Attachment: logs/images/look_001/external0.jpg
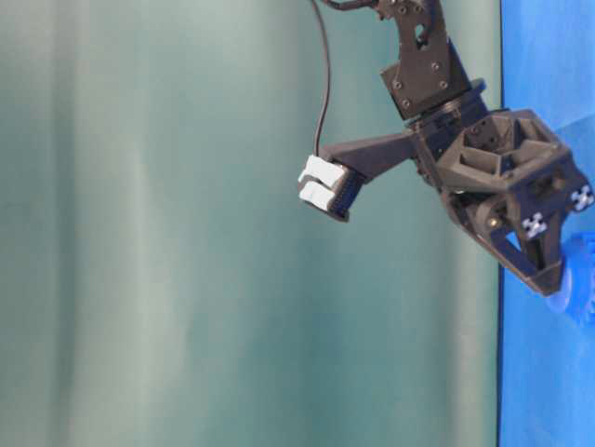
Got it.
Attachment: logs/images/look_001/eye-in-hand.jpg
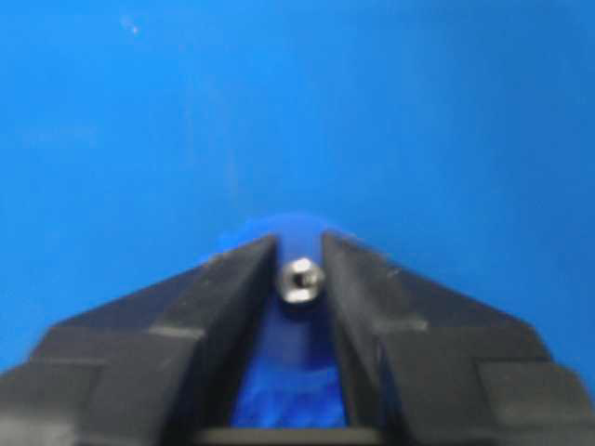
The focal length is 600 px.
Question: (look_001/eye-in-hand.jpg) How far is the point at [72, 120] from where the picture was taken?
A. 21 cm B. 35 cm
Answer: A. 21 cm

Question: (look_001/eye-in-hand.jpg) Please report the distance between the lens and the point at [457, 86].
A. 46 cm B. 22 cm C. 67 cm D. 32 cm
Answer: B. 22 cm

